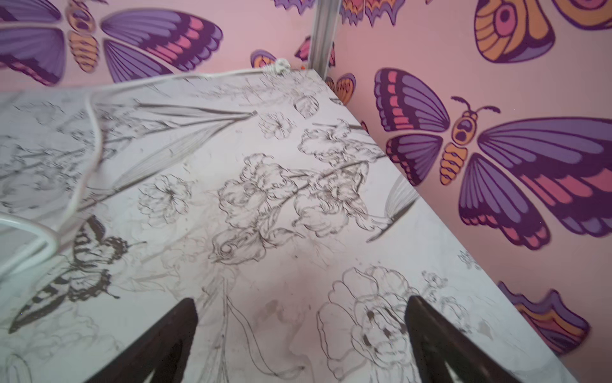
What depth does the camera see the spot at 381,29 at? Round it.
33 cm.
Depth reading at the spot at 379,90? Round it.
36 cm.
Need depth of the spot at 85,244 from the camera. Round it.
19 cm.
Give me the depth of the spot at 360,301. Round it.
20 cm.
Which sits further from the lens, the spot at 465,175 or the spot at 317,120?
The spot at 317,120.
